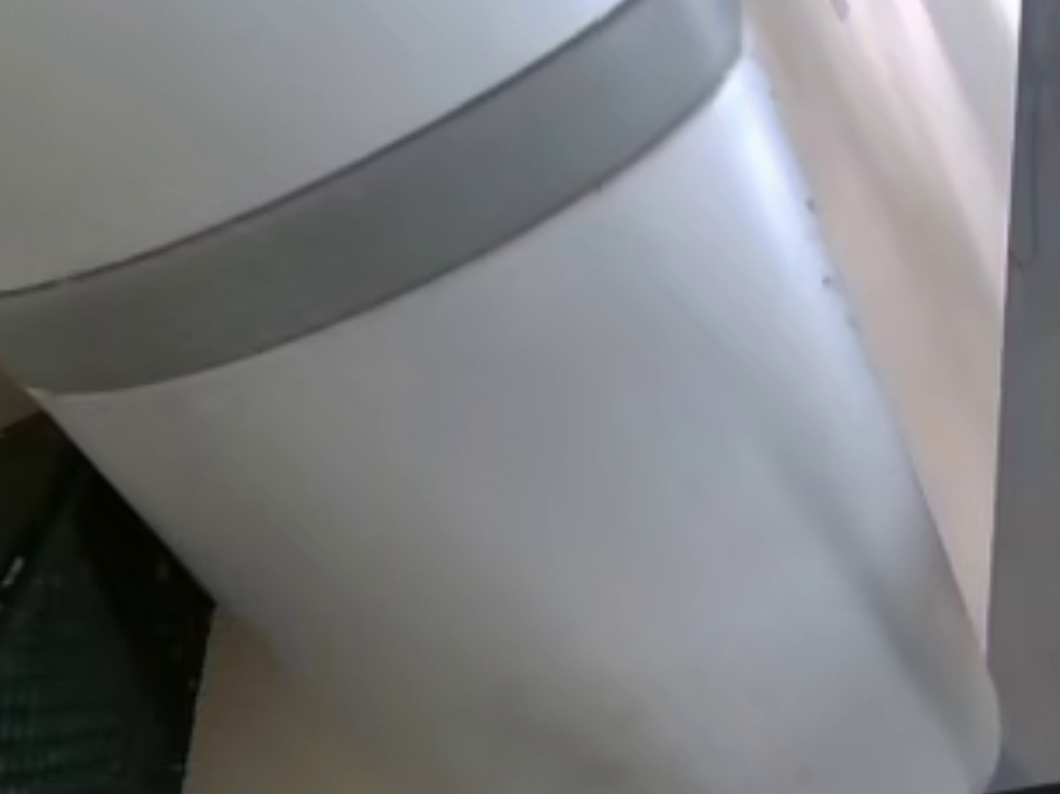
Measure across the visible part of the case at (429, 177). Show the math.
True size ≈ 4.4 cm
Edges: (1, 358), (745, 44)
Size in the image = √((745 - 1)² + (358 - 44)²) = 808 px
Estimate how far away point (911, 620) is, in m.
0.091
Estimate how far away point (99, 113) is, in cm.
6.2
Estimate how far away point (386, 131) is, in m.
0.064
